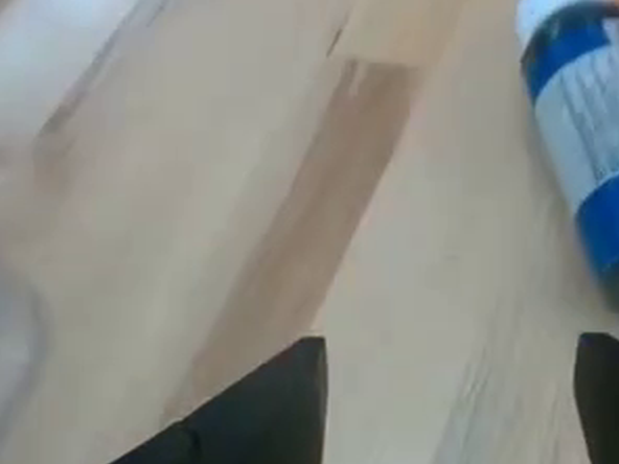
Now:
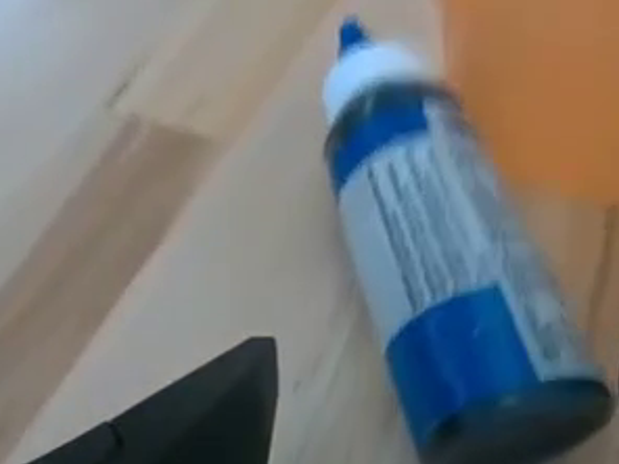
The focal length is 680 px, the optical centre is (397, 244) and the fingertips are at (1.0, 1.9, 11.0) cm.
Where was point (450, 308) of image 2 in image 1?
out of view
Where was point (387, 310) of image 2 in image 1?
[578, 185]
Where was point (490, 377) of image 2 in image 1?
out of view
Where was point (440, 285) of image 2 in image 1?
[617, 163]
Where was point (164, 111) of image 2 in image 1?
[374, 50]
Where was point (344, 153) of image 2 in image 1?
[539, 69]
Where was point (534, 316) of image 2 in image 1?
out of view
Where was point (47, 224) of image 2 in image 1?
[305, 152]
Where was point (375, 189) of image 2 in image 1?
[565, 94]
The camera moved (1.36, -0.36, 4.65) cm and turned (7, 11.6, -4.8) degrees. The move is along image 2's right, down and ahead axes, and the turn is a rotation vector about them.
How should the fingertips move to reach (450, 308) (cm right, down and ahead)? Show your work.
Match in image 1: out of view, so can't triangulate
Depth by eye: about 11.0 cm
Right of the camera = (x - centre x) * depth / focal length = (450 - 397) * 11.0 / 680 = 0.9 cm
Down from the camera = (y - centre y) * depth / focal length = (308 - 244) * 11.0 / 680 = 1.0 cm
Offset = (right, down, depth) - fingertips = (0.9, 1.0, 11.0) - (1.0, 1.9, 11.0) = (-0.1, -0.9, 0.0) cm
Would the fingertips close on that exact spot? yes
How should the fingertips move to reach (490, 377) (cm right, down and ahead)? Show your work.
Match in image 1: out of view, so can't triangulate
Depth by eye: about 10.3 cm
Right of the camera = (x - centre x) * depth / focal length = (490 - 397) * 10.3 / 680 = 1.4 cm
Down from the camera = (y - centre y) * depth / focal length = (377 - 244) * 10.3 / 680 = 2.0 cm
Offset = (right, down, depth) - fingertips = (1.4, 2.0, 10.3) - (1.0, 1.9, 11.0) = (0.4, 0.1, -0.7) cm
Would the fingertips close on that exact spot? yes
